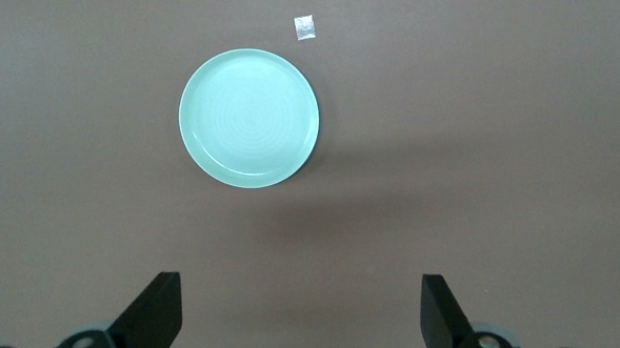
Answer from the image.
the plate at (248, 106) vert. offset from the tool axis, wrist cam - up by 59 millimetres
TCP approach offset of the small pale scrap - 384 millimetres
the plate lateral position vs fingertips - left by 96 millimetres
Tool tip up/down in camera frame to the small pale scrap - up
